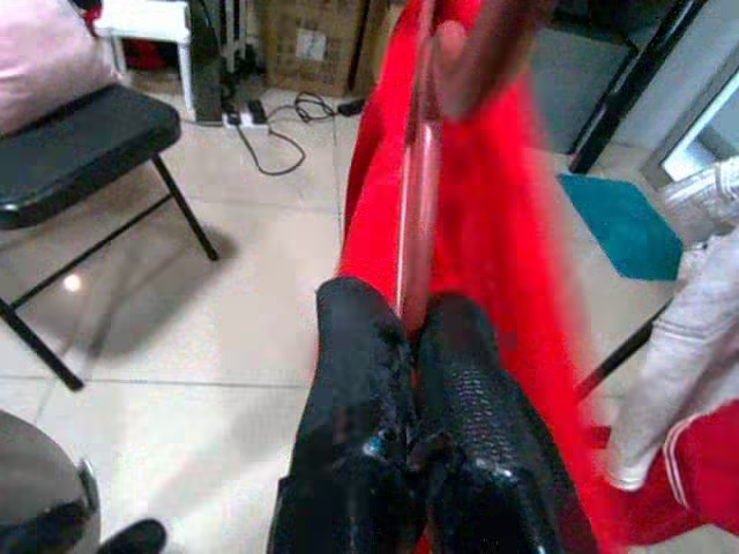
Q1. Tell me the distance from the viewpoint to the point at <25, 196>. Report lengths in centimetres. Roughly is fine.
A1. The point at <25, 196> sits about 65 cm away.

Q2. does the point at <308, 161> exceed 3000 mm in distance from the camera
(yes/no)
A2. no

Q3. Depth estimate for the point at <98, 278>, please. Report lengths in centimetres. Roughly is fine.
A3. It's about 103 cm away.

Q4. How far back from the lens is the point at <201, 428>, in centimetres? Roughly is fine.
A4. I'd say 83 cm.

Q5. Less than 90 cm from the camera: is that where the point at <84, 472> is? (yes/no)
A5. yes

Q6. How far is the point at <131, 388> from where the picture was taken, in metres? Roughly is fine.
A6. Somewhere near 0.86 m.

